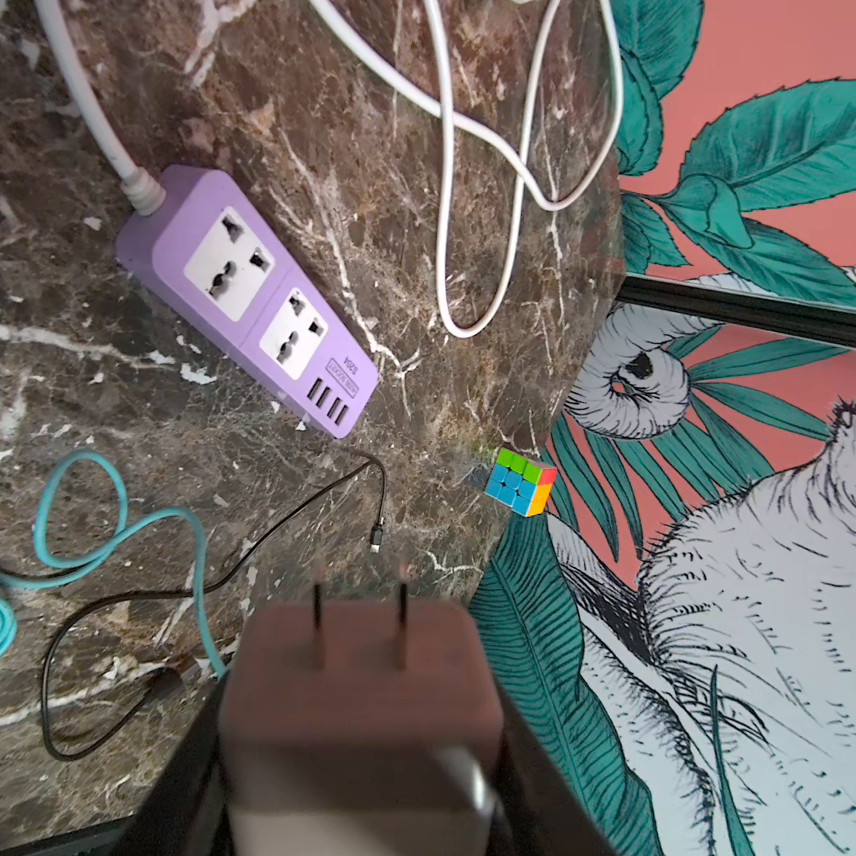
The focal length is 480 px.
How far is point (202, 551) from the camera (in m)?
0.28
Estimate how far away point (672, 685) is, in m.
0.60
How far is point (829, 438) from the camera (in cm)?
61.6
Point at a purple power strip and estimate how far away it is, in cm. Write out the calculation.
Pixel: (224, 274)
Edges: (218, 345), (293, 258)
Span in pixels = sqrt((293 - 218)**2 + (345 - 258)**2) = 115 px
True span ~ 5.2 cm
Distance from the camera = focal length * true span / span in pixels = 480 * 5.2 / 115 = 21.7 cm
